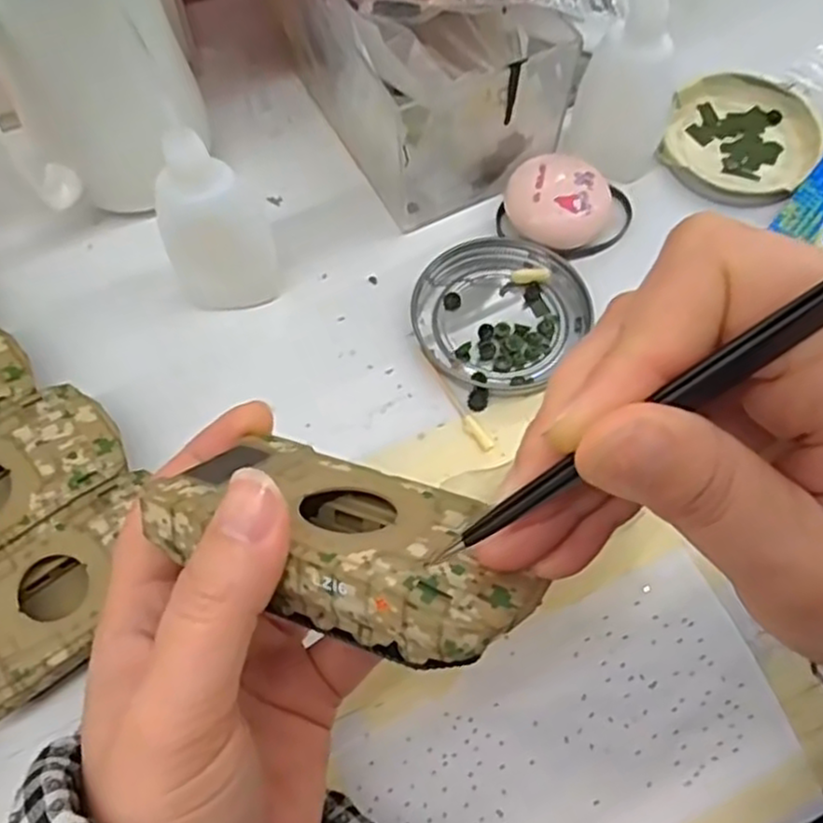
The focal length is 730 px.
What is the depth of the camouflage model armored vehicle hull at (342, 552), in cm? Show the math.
Edges: (149, 480), (525, 619)
Actual size ≈ 9.9 cm
Size in the image = √((525 − 149)² + (619 − 480)²) = 401 px
Distance from the camera = focal length × actual size / size in the image = 730 × 9.9 / 401 = 18.0 cm
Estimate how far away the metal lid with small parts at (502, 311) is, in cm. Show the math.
Edges: (410, 317), (594, 317)
Actual size ≈ 8.4 cm
Size in the image = 594 − 410 = 184 px
Distance from the camera = focal length × actual size / size in the image = 730 × 8.4 / 184 = 33.3 cm
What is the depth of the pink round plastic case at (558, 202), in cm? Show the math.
Edges: (503, 202), (613, 202)
Actual size ≈ 5.2 cm
Size in the image = 613 − 503 = 110 px
Distance from the camera = focal length × actual size / size in the image = 730 × 5.2 / 110 = 34.5 cm
